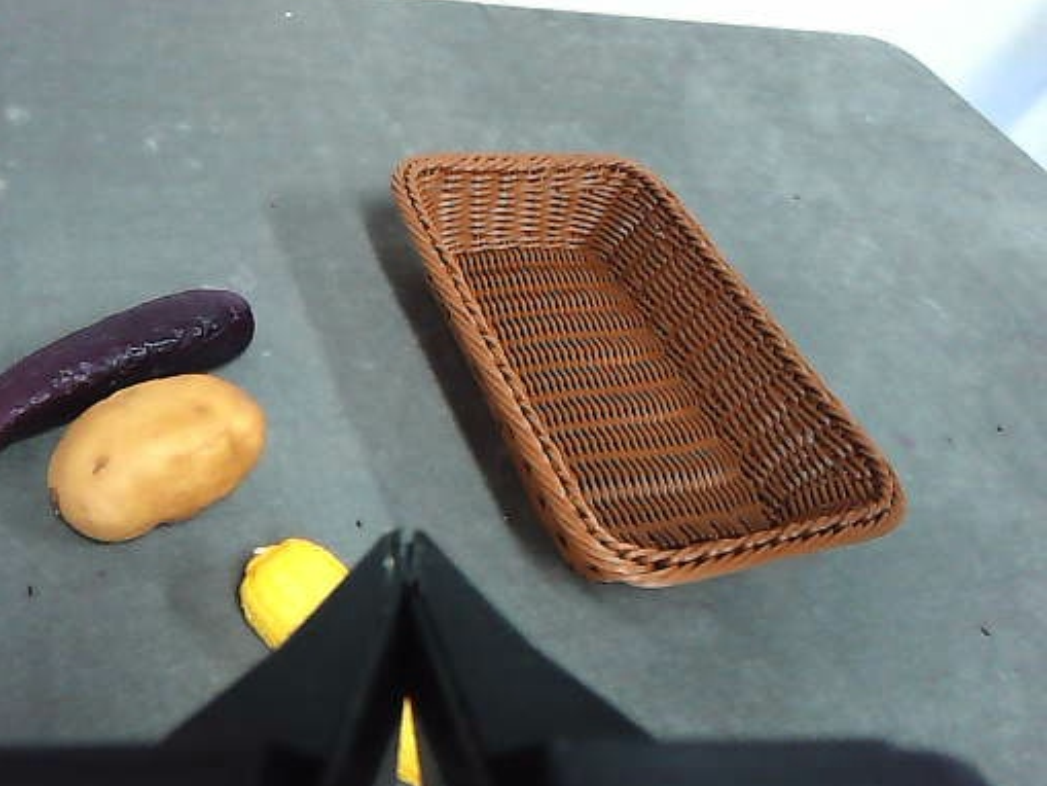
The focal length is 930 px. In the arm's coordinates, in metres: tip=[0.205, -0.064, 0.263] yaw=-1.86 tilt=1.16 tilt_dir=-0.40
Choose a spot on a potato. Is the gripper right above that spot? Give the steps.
Potato: at (163, 449)
Going straight down, the gripper lands: below the picture
Error right in the picture ≈ -0.050 m
Error up in the picture ≈ 0.176 m
Picture right, in the arm's axes = (cos(yaw), sin(yaw)) = (cos(-1.86), sin(-1.86)) = (-0.285, -0.958)
Picture up, in the arm's axes = (-sin(yaw), cos(yaw)) = (0.958, -0.285)
Move = error right × picture right + error up × picture up = -0.050 × (-0.285, -0.958) + 0.176 × (0.958, -0.285) = (0.183, -0.002) m
Target = tip + move = (0.205, -0.064) + (0.183, -0.002) = (0.388, -0.066) m
Length of the move = √(0.183² + (-0.002)²) = 0.183 m
Lined up (within 0.02 m)? 0.183 ≥ 0.02, so no
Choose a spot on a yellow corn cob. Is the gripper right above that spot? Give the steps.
Yellow corn cob: at (291, 577)
Going straight down, the gripper lands: below the picture
Error right in the picture ≈ 0.008 m
Error up in the picture ≈ 0.134 m
Picture right, in the arm's axes = (cos(yaw), sin(yaw)) = (cos(-1.86), sin(-1.86)) = (-0.285, -0.958)
Picture up, in the arm's axes = (-sin(yaw), cos(yaw)) = (0.958, -0.285)
Move = error right × picture right + error up × picture up = 0.008 × (-0.285, -0.958) + 0.134 × (0.958, -0.285) = (0.126, -0.046) m
Target = tip + move = (0.205, -0.064) + (0.126, -0.046) = (0.331, -0.110) m
Length of the move = √(0.126² + (-0.046)²) = 0.134 m
Lined up (within 0.02 m)? 0.134 ≥ 0.02, so no
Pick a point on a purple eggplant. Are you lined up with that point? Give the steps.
Purple eggplant: at (194, 330)
Going straight down, the gripper lands: below the picture
Error right in the picture ≈ -0.050 m
Error up in the picture ≈ 0.267 m
Picture right, in the arm's axes = (cos(yaw), sin(yaw)) = (cos(-1.86), sin(-1.86)) = (-0.285, -0.958)
Picture up, in the arm's axes = (-sin(yaw), cos(yaw)) = (0.958, -0.285)
Move = error right × picture right + error up × picture up = -0.050 × (-0.285, -0.958) + 0.267 × (0.958, -0.285) = (0.270, -0.028) m
Target = tip + move = (0.205, -0.064) + (0.270, -0.028) = (0.475, -0.092) m
Length of the move = √(0.270² + (-0.028)²) = 0.271 m
Lined up (within 0.02 m)? 0.271 ≥ 0.02, so no
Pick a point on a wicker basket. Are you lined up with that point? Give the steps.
Wicker basket: at (683, 449)
Going straight down, the gripper lands: below the picture
Error right in the picture ≈ 0.226 m
Error up in the picture ≈ 0.270 m
Picture right, in the arm's axes = (cos(yaw), sin(yaw)) = (cos(-1.86), sin(-1.86)) = (-0.285, -0.958)
Picture up, in the arm's axes = (-sin(yaw), cos(yaw)) = (0.958, -0.285)
Move = error right × picture right + error up × picture up = 0.226 × (-0.285, -0.958) + 0.270 × (0.958, -0.285) = (0.194, -0.293) m
Target = tip + move = (0.205, -0.064) + (0.194, -0.293) = (0.399, -0.357) m
Length of the move = √(0.194² + (-0.293)²) = 0.351 m
Lined up (within 0.02 m)? 0.351 ≥ 0.02, so no
